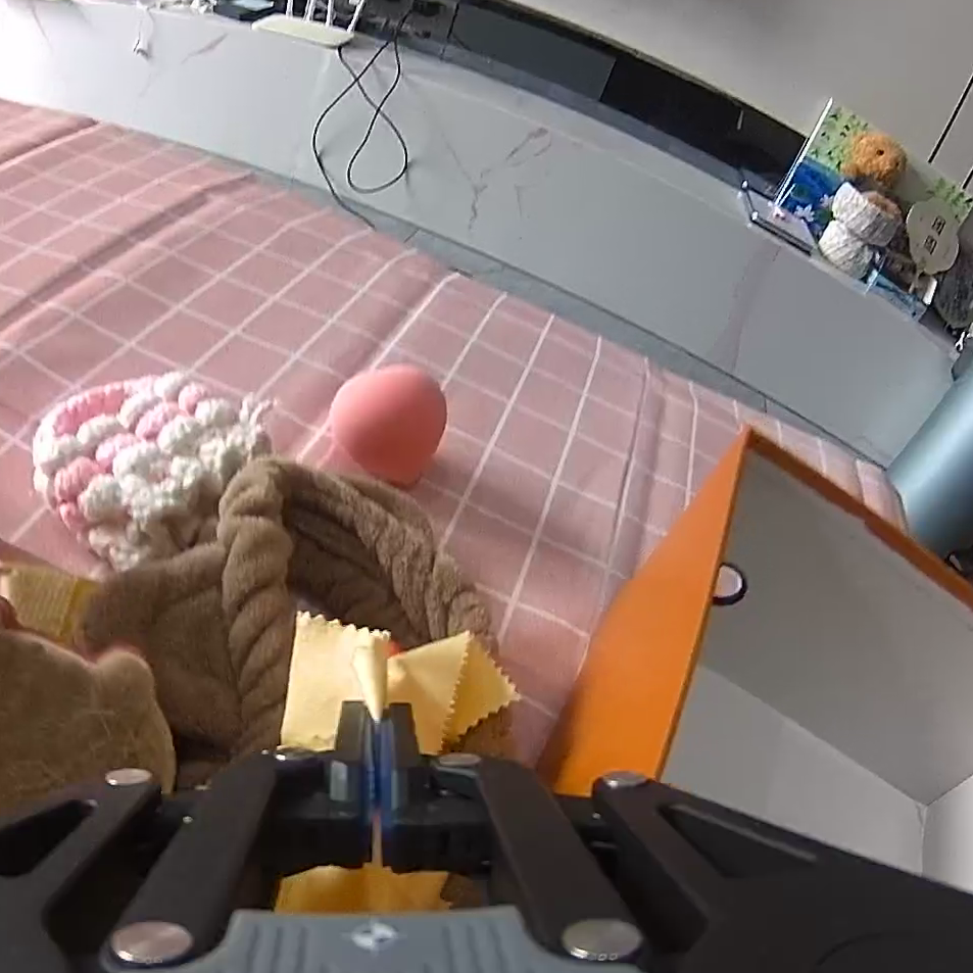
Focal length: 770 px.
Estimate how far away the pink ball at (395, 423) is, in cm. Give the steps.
True size ≈ 5.3 cm
Opposite edges: (331, 403), (443, 438)
Apparent size = √((443 - 331)² + (438 - 403)²) = 117 px
Depth = focal length · true size / apparent size = 770 · 5.3 / 117 = 34.9 cm
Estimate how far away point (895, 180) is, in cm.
114.4
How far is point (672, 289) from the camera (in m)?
1.358
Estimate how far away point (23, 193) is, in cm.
46.7
